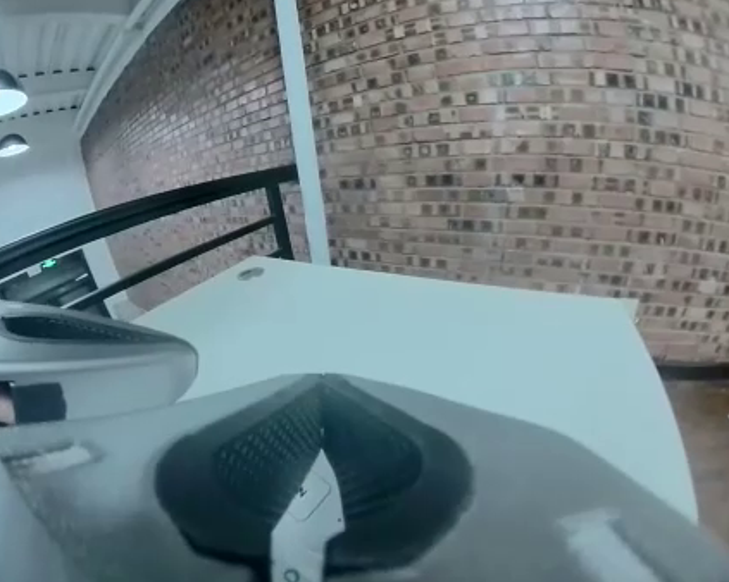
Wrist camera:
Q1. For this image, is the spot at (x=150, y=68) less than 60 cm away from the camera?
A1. no

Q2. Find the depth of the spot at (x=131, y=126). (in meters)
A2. Roughly 1.606 m.

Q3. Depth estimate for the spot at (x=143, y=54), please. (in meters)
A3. Depth: 1.130 m.

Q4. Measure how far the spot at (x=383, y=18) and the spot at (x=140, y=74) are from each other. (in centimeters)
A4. It comes to 224.4 cm.

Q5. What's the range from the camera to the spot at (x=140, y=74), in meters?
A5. The camera is 1.252 m from the spot at (x=140, y=74).

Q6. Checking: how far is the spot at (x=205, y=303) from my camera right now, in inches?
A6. 18.4 in or so.

